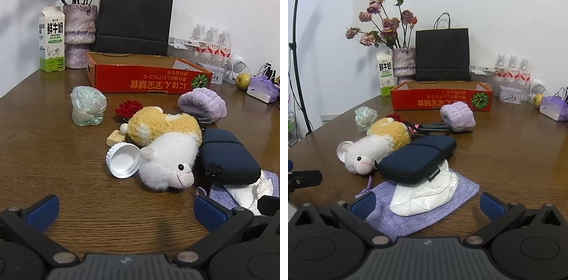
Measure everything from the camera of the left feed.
The vector from the white cap at pixel (123, 160) to the brown counter at pixel (15, 154) has a length of 15 cm.
The brown counter at pixel (15, 154) has a depth from the camera of 25 cm.
Between the plush sheep at pixel (167, 148) and pixel (135, 12), the distance is 61 cm.
In this image, the depth of the red cardboard tray at pixel (145, 77) is roughly 49 cm.
The white cap at pixel (123, 160) has a depth from the camera of 23 cm.
The camera's distance to the dark blue zip case at pixel (226, 158) comes out to 23 cm.
